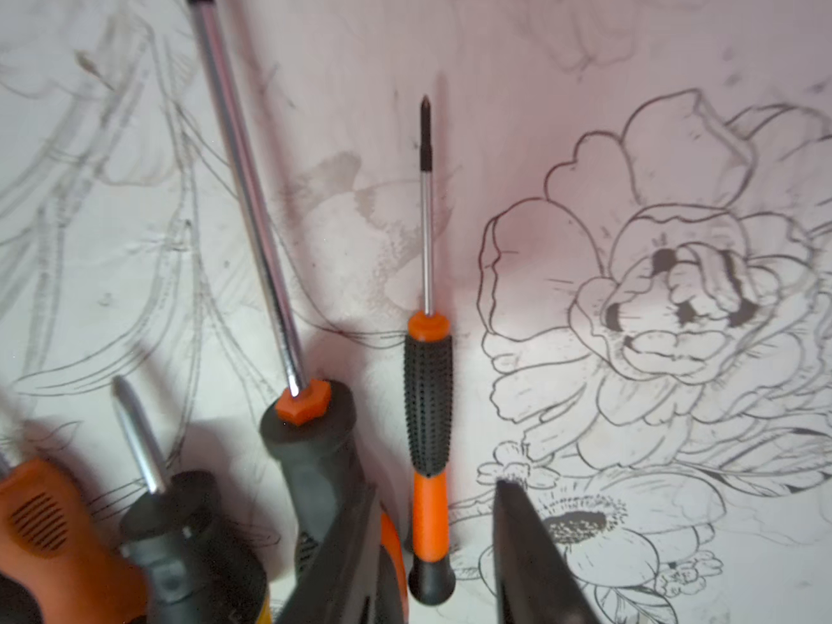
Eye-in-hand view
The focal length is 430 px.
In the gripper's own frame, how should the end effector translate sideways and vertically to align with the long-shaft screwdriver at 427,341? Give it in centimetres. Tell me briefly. Move 0.3 cm left and 2.3 cm up.
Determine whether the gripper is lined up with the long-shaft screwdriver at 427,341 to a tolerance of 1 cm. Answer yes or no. No.
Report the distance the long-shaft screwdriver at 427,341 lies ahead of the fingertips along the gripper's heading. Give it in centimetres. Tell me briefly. 2.8 cm more.
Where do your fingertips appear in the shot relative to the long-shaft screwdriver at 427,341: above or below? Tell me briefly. In the shot, the fingertips are below the long-shaft screwdriver at 427,341.
